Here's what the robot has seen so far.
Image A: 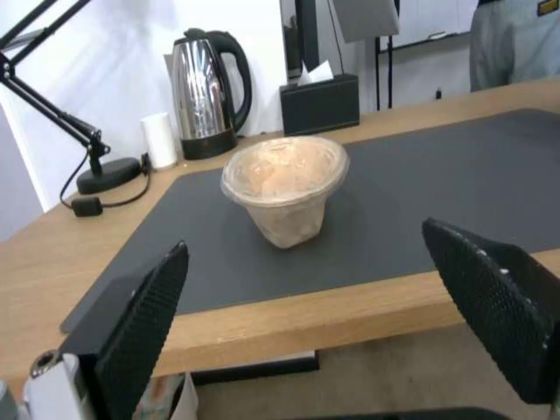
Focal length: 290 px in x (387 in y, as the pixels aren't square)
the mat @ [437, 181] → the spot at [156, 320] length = 40 centimeters.
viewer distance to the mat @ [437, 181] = 39 centimeters.
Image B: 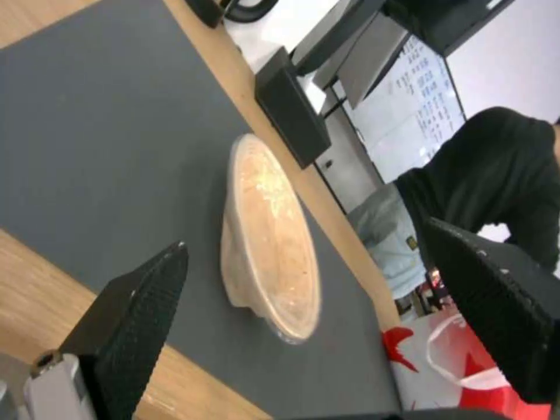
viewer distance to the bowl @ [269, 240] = 36 centimeters.
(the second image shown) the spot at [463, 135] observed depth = 118 centimeters.
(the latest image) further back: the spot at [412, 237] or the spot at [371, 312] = The spot at [412, 237].
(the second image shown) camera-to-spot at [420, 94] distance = 263 centimeters.
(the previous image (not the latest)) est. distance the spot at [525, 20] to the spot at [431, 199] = 92 centimeters.
